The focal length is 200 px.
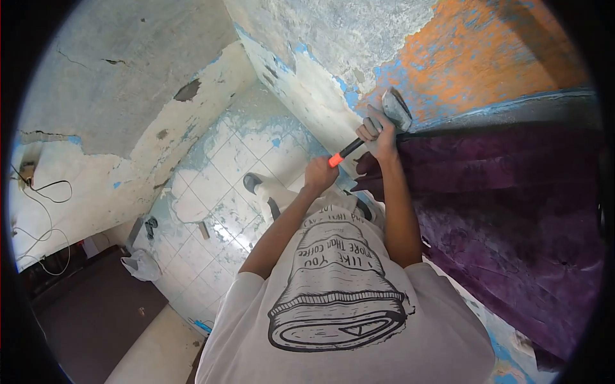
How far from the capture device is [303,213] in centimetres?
48.1

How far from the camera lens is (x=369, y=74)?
0.35 meters

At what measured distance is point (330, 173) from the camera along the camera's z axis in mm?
518

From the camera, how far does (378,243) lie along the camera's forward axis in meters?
0.40

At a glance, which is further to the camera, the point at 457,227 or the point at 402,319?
the point at 457,227

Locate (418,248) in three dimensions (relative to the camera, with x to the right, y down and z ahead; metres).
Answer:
(0.235, 0.110, 0.378)

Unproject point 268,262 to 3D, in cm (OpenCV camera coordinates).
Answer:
(-9.1, 13.8, 40.2)

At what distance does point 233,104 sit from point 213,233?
1.07 metres

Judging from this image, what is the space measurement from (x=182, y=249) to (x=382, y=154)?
1823mm

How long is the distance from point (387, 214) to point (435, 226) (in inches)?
11.89

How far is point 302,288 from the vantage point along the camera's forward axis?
26.7cm

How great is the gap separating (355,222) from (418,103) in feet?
0.95

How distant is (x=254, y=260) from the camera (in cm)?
40.2

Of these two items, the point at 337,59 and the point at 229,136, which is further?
the point at 229,136

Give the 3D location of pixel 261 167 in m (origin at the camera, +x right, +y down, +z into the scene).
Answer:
(-0.392, -0.246, 1.500)

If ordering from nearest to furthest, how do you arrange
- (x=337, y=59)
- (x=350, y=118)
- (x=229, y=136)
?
1. (x=337, y=59)
2. (x=350, y=118)
3. (x=229, y=136)

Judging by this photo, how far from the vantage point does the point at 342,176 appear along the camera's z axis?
150.3cm

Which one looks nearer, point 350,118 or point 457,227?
point 457,227

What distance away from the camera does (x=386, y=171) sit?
42.4cm

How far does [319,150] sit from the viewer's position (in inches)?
58.99

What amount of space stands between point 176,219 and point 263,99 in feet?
4.22

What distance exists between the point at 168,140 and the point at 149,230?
103.6 cm

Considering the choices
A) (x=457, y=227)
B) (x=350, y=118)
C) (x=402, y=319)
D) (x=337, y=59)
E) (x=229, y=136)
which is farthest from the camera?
(x=229, y=136)
